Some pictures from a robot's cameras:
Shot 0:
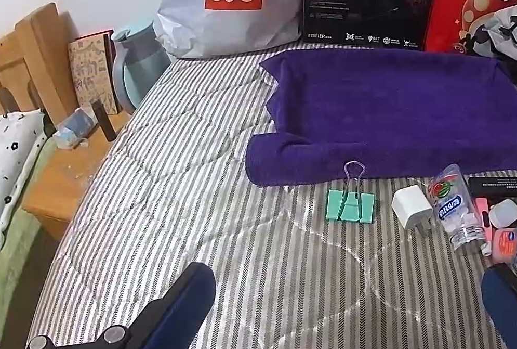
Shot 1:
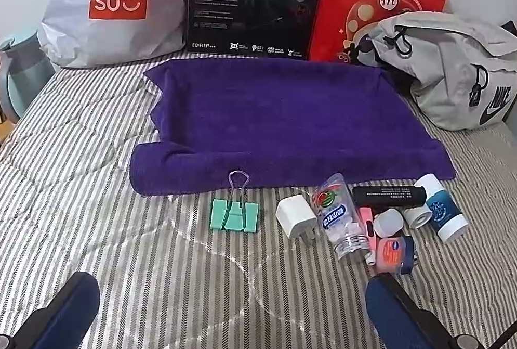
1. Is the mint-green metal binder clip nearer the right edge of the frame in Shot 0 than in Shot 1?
yes
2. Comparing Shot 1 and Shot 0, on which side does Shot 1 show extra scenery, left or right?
right
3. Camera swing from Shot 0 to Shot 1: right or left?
right
